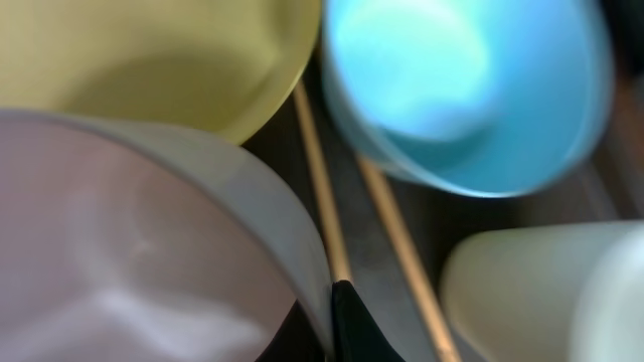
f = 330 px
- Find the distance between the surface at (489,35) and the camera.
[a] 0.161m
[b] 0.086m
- a
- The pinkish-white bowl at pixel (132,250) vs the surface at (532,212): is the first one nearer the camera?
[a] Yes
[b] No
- a
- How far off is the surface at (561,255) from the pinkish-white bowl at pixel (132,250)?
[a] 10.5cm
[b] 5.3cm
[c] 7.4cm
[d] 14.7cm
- d
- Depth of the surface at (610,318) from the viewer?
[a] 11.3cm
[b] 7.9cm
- b
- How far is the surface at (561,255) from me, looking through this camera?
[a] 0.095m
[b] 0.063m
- a
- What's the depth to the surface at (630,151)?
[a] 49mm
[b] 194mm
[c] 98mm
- b
